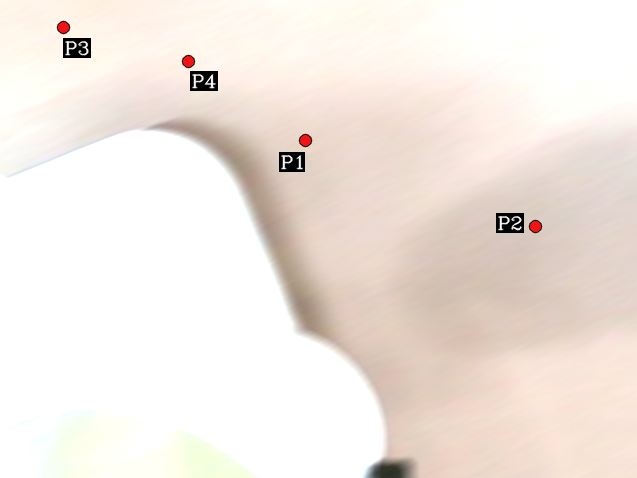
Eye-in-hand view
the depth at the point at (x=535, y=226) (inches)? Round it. 11 inches or so.
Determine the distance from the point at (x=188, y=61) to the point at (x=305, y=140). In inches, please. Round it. My estimate is 2 inches.
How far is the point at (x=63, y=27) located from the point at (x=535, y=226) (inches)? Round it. About 7 inches, straight-line.
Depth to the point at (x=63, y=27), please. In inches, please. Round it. I'd say 11 inches.
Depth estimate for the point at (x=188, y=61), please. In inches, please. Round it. That's 11 inches.
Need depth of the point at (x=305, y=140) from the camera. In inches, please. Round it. About 11 inches from the camera.
